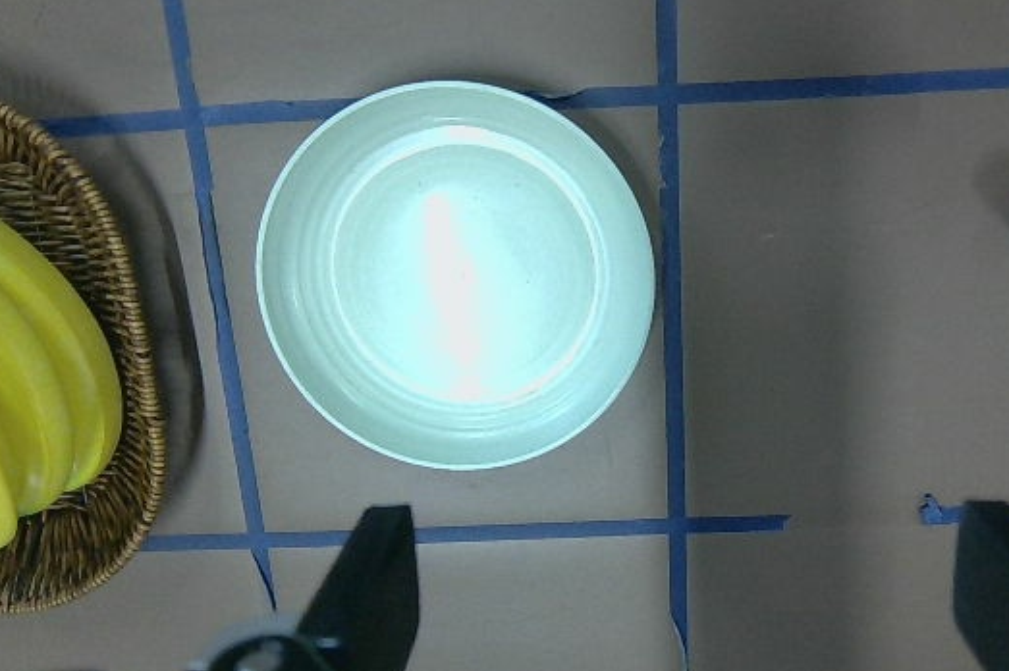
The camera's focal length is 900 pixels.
Let's figure out how wide the plate is.
1: 0.20 m 2: 1.45 m 3: 0.75 m 4: 0.38 m
1: 0.20 m

depth of the plate
1: 0.72 m 2: 1.11 m 3: 0.46 m
3: 0.46 m

